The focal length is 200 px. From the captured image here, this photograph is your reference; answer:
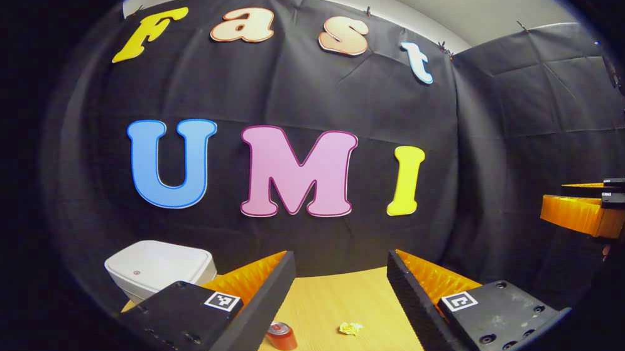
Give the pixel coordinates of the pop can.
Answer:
(282,336)

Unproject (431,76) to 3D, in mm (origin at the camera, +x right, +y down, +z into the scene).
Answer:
(513, -504, 672)

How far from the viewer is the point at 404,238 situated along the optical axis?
73.5 cm

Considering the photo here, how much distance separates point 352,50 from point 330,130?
384 mm

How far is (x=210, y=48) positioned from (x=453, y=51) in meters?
1.167

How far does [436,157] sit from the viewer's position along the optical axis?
711 millimetres

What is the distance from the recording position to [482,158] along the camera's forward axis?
0.606 meters

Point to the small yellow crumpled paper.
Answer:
(350, 328)

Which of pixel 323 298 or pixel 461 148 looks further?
pixel 461 148

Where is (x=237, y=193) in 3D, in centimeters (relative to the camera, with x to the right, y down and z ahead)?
(-23.9, 6.6, 60.8)

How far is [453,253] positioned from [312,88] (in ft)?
3.383

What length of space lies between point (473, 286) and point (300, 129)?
613 mm

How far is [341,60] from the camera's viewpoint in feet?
2.031

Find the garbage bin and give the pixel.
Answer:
(159,265)

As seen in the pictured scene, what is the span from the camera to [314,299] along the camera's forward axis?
58.4cm

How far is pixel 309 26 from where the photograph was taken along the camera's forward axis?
575mm

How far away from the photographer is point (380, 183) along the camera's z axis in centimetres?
68.5

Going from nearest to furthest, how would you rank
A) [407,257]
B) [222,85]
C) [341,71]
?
[407,257]
[222,85]
[341,71]

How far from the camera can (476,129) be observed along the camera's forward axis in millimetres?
627

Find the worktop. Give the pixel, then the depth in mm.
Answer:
[340,302], 561 mm

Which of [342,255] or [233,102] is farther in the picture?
[342,255]
